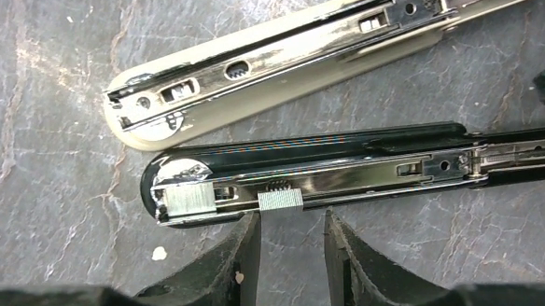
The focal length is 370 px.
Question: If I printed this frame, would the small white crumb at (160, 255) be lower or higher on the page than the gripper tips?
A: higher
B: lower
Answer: B

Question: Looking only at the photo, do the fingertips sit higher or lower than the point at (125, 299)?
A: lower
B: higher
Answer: B

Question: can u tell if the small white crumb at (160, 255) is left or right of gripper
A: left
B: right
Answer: A

